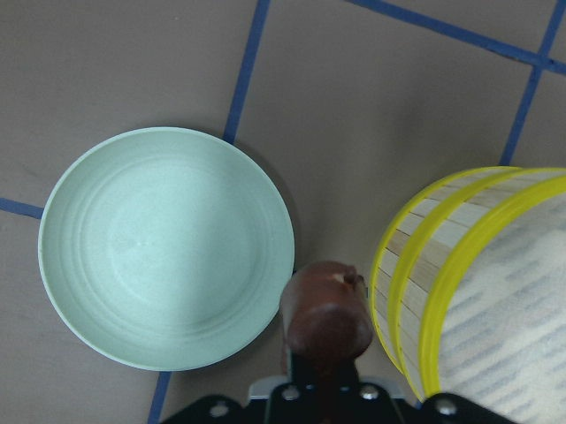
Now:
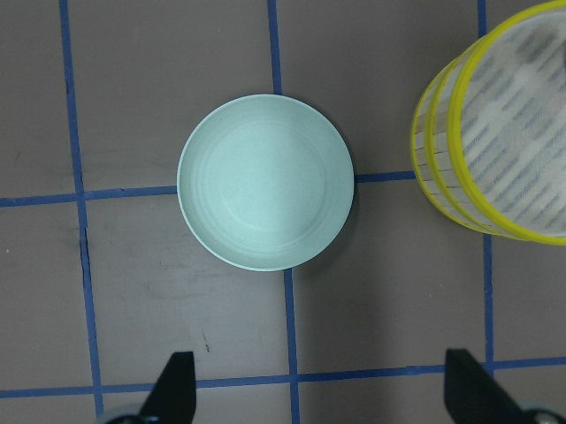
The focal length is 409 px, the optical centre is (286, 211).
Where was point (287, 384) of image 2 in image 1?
out of view
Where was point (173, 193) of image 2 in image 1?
[39, 219]
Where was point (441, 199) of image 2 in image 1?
[389, 347]
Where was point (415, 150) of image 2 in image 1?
[378, 268]
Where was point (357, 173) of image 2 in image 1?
[298, 270]
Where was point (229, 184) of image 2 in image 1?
[123, 231]
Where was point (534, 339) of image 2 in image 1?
out of view
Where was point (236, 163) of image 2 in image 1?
[142, 208]
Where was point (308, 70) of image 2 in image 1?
[279, 116]
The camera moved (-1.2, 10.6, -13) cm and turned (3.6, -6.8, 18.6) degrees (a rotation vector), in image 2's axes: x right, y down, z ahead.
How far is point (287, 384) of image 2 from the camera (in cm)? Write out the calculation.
Same point in image 1: out of view, so can't triangulate
Depth by eye: about 50.1 cm
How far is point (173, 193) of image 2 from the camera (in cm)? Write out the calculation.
Same point in image 1: (39, 219)
Lens distortion: small
Without the rotation = (39, 219) rotated by (-3.6, 6.8, -18.6) degrees = (117, 310)
Parallax in y = 310 - 193 = 117 px
Pixels from centre = 310 - 211 = 99 px
Depth = (focal length * move down - pixels from centre * move ahead) / parallax = (409 * 10.6 - 99 * (-13)) / 117 = (4335.4 - (-1287)) / 117 = 5622.4 / 117 = 48.1 cm
